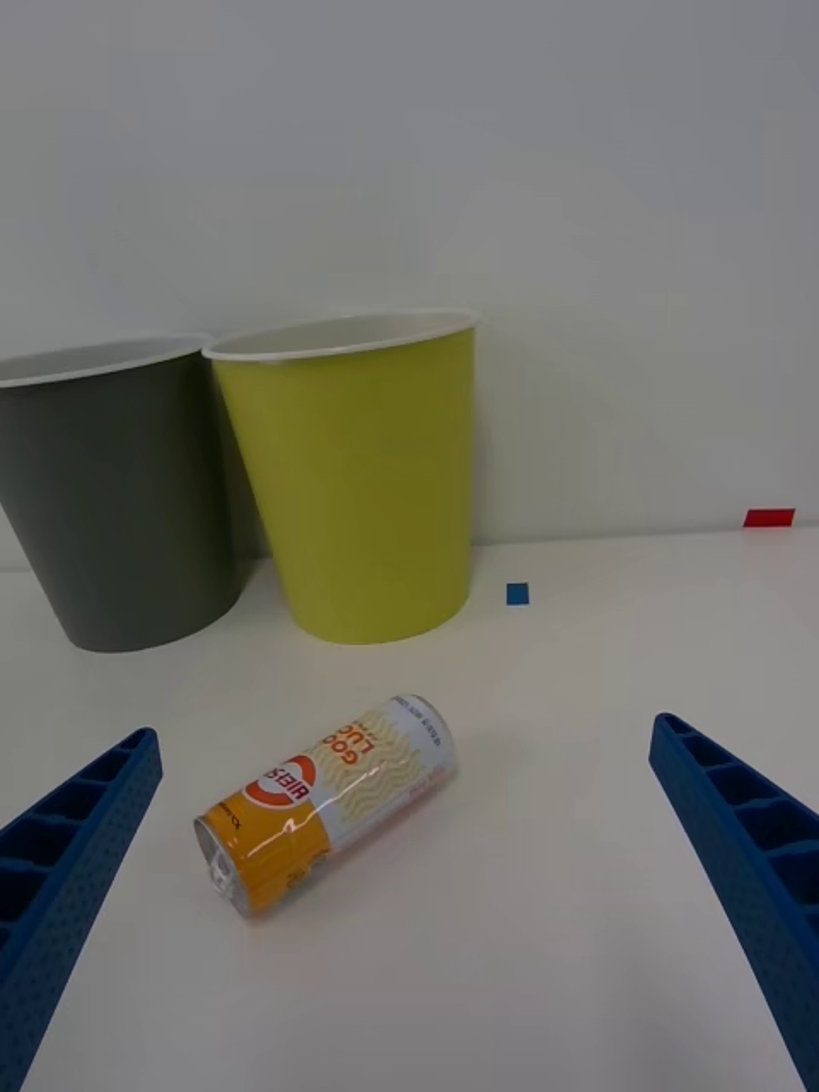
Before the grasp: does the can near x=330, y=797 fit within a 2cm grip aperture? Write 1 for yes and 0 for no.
0
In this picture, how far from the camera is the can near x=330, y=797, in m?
0.32m
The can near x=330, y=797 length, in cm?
14cm
